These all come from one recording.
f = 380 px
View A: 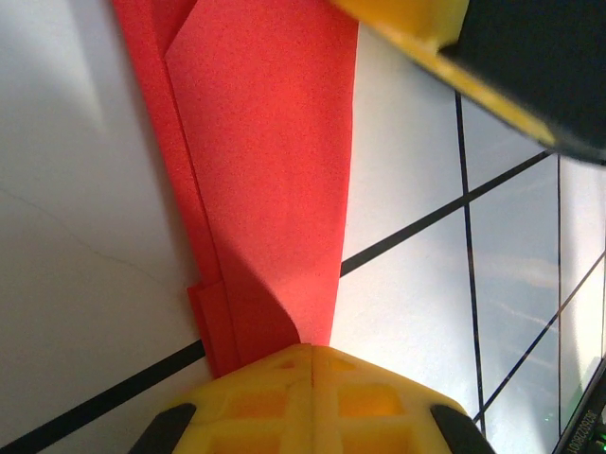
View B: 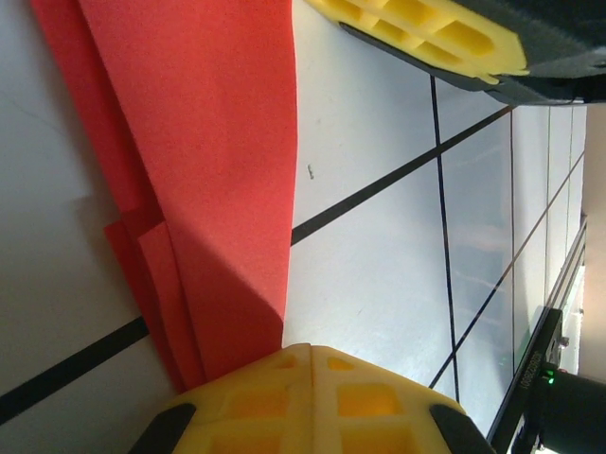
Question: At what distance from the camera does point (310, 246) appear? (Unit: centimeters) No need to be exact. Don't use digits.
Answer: Ten centimetres.

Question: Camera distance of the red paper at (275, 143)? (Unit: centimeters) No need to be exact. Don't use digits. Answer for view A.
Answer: Eight centimetres.

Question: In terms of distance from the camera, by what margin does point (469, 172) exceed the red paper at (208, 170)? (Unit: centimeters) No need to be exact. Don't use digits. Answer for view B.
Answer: Eleven centimetres.

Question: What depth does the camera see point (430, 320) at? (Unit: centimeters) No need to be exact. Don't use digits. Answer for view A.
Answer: Thirteen centimetres.

